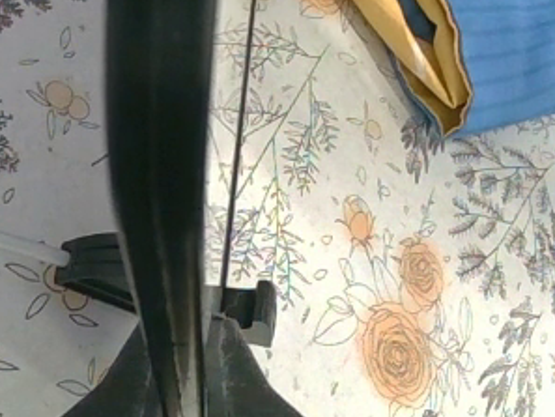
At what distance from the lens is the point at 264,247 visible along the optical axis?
29.3 centimetres

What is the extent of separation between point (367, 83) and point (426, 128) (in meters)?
0.039

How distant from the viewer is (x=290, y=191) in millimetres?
310

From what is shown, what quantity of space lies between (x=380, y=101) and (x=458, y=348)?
11.3 cm

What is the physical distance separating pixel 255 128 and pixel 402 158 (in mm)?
83

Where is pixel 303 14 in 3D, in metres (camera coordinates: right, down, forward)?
(0.010, -0.083, 0.349)

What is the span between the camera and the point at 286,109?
324 millimetres

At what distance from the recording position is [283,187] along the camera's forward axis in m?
0.309

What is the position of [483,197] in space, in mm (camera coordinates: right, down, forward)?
(96, -5, 394)

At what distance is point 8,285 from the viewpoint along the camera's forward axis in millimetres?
224

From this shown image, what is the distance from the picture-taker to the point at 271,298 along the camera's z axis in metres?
0.267

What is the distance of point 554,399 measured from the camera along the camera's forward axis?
38.0 cm

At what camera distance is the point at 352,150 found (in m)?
0.342

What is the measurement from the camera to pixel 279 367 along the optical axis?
0.280 m

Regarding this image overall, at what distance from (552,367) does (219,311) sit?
0.667 feet

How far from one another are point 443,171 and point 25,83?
204 mm

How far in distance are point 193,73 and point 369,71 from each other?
315 mm

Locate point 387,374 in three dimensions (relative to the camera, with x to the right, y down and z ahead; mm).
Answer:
(42, 64, 313)
